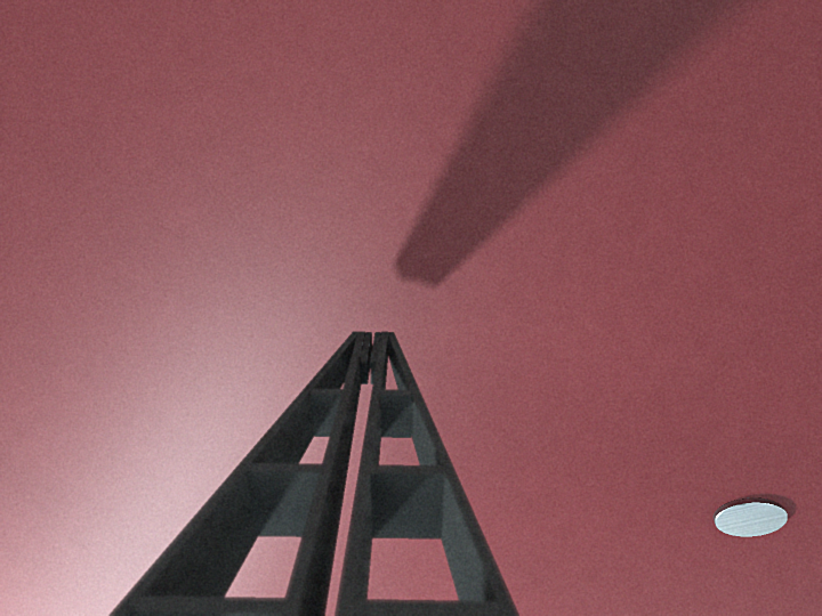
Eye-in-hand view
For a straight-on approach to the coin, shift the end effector 12.2 cm right and 7.0 cm down.
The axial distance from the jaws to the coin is 0.7 cm.
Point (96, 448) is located 14.4 cm from the end effector's fingertips.
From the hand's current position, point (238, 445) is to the left.
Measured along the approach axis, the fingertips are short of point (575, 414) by 0.9 cm.
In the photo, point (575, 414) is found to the right of the gripper.
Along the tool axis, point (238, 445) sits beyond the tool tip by 3.0 cm.
